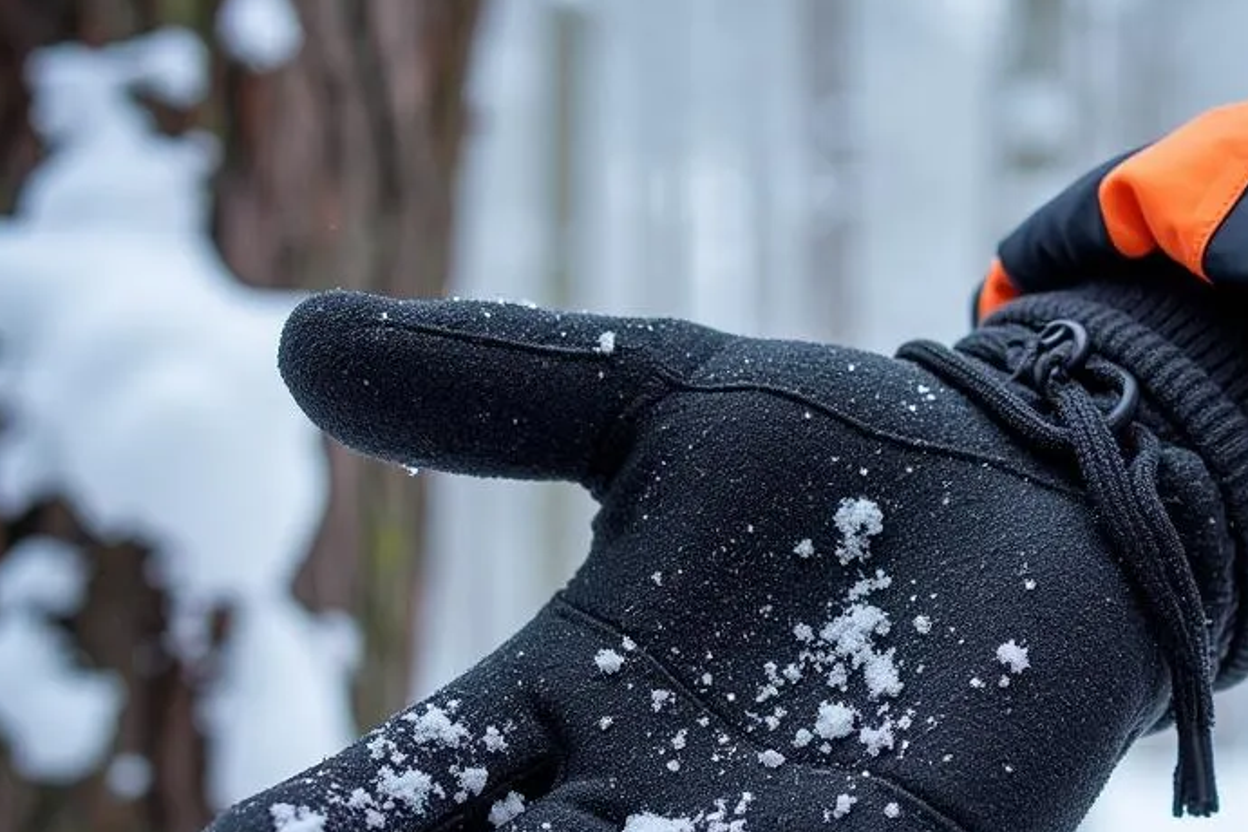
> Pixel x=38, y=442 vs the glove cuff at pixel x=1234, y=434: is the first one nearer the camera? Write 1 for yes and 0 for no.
0
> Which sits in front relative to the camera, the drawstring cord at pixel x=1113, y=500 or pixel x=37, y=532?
It's the drawstring cord at pixel x=1113, y=500.
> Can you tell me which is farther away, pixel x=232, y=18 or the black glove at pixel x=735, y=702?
Pixel x=232, y=18.
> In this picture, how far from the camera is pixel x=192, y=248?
Estimated at 53.7 centimetres.
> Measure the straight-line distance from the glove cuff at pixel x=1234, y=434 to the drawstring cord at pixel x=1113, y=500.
It's about 3.5 centimetres.
